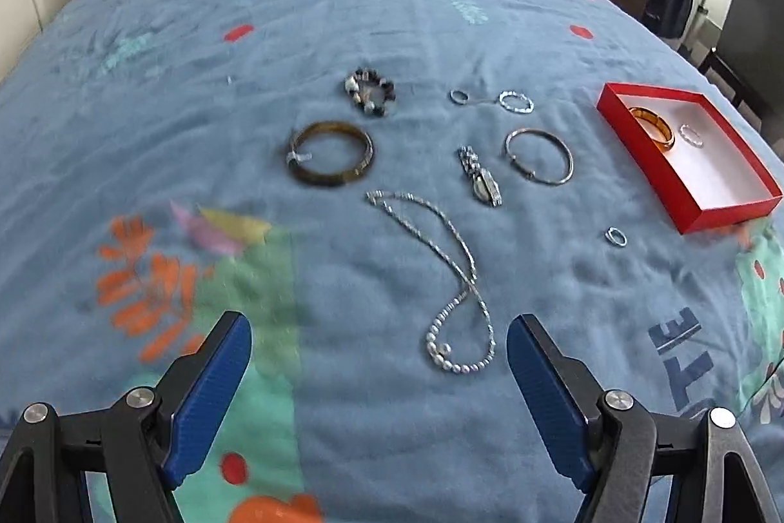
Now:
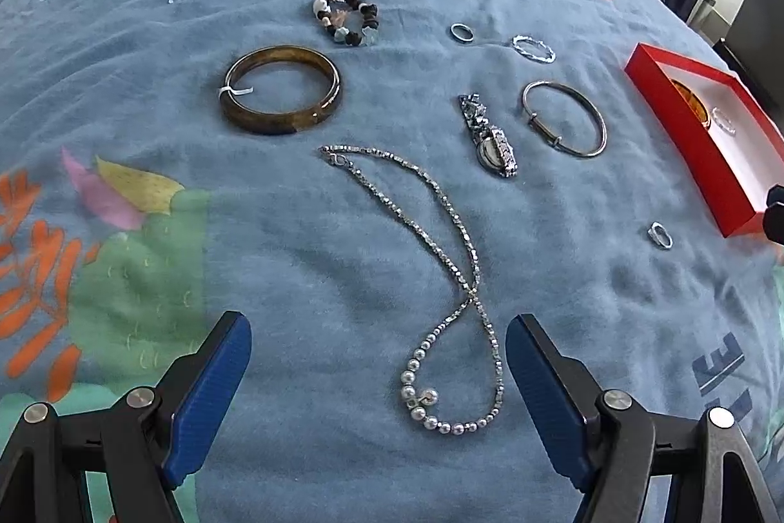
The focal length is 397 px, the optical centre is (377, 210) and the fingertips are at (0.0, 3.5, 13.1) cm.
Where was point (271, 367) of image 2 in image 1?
[343, 335]
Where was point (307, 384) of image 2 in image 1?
[366, 344]
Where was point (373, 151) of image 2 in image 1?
[400, 195]
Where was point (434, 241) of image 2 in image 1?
[444, 252]
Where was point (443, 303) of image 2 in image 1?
[452, 290]
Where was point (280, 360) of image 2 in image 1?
[348, 330]
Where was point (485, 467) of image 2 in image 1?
[486, 396]
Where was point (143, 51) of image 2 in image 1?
[218, 124]
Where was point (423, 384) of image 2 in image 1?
[441, 341]
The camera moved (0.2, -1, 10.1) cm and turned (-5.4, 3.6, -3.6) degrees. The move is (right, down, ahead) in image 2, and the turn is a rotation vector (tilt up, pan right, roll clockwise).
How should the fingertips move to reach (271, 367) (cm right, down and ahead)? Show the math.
Same point in image 1: (343, 335)
Lens distortion: too large to triangulate
Depth ≈ 15.2 cm
Right of the camera ≈ -4.4 cm
Down from the camera ≈ 6.5 cm
Offset = (right, down, depth) - fingertips = (-4.4, 6.5, 15.2) - (0.0, 3.5, 13.1) = (-4.4, 3.0, 2.1) cm
Between the fingers? no
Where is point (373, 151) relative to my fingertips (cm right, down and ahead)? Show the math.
Same point in image 1: (400, 195)
Lens distortion: small
With the camera's turn undone = (400, 195) rotated by (5.4, -3.6, 3.6) degrees = (377, 158)
Parallax in y = 158 - 151 = 7 px, too small to triangulate
Depth ≈ 21.6 cm
Right of the camera = (x - centre x) * depth / focal length = (373 - 377) * 21.6 / 397 = -0.2 cm
Down from the camera = (y - centre y) * depth / focal length = (151 - 210) * 21.6 / 397 = -3.2 cm
Offset = (right, down, depth) - fingertips = (-0.2, -3.2, 21.6) - (0.0, 3.5, 13.1) = (-0.2, -6.7, 8.5) cm
Between the fingers? no
